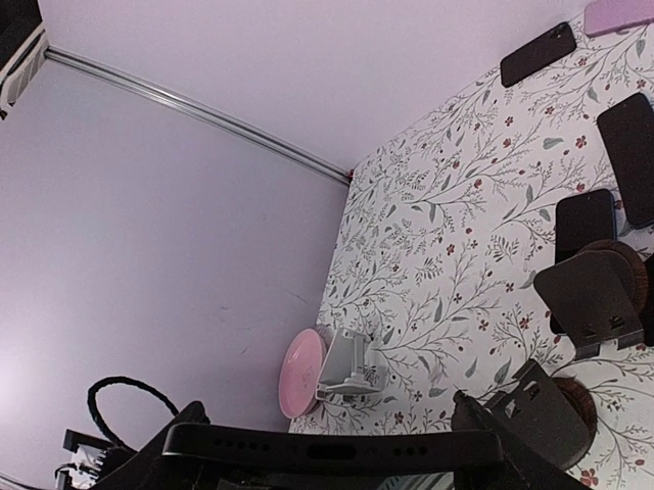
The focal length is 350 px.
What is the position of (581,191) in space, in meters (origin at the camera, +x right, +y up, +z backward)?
(0.275, 0.056, -0.306)

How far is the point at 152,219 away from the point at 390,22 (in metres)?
0.640

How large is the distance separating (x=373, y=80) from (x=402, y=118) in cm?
12.2

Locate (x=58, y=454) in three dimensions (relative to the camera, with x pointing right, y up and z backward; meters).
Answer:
(-0.595, -0.467, -0.504)

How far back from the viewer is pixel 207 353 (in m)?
0.728

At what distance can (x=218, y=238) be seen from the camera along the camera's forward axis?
794 mm

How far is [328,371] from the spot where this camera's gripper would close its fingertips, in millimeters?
473

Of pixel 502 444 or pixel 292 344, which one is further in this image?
pixel 292 344

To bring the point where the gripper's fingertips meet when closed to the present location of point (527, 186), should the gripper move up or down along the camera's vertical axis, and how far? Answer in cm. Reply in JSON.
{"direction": "up", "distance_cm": 12.3}

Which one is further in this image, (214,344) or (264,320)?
(264,320)

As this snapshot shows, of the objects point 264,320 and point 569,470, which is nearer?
point 569,470

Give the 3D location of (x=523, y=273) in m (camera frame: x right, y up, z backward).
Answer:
(0.220, -0.034, -0.350)

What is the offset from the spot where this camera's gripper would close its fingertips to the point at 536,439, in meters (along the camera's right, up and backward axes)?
(0.180, -0.119, -0.138)

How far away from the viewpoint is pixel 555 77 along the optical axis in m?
0.376

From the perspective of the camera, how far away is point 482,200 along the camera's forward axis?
1.479 feet

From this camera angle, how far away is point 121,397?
2.006 ft

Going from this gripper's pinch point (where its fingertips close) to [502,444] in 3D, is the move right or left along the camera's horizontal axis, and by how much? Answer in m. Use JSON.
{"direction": "right", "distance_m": 0.038}

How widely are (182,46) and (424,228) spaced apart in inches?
24.71

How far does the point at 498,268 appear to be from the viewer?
1.267 ft

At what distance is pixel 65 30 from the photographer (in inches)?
22.87

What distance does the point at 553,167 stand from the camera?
35.1 cm

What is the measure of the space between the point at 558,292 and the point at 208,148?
2.671 ft

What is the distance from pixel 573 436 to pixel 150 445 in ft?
0.979

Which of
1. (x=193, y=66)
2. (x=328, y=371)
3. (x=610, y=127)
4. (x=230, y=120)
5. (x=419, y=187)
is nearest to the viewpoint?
(x=610, y=127)

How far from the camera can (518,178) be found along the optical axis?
40.0 cm

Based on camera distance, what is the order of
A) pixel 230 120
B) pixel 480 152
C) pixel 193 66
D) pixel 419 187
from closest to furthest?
pixel 480 152 < pixel 419 187 < pixel 193 66 < pixel 230 120

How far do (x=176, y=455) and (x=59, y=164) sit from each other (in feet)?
2.828
